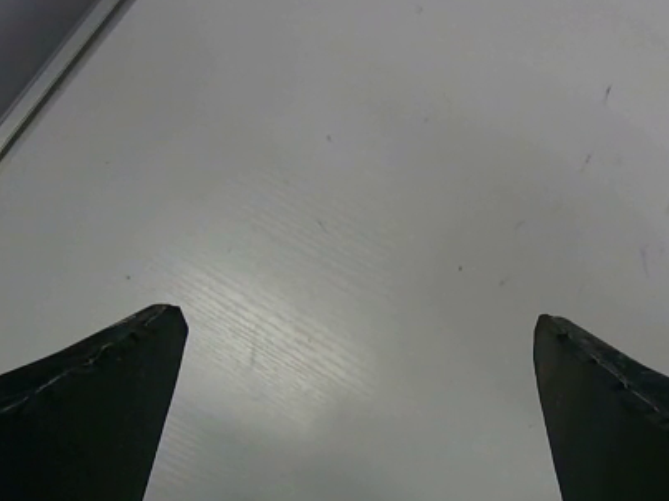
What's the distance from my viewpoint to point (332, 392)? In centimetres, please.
37.1 cm
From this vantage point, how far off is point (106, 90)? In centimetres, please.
40.1 cm
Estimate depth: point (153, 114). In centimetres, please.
40.0 cm
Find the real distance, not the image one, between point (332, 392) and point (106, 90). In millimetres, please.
225 mm
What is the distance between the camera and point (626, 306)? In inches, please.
15.7 in
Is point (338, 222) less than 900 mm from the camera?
yes
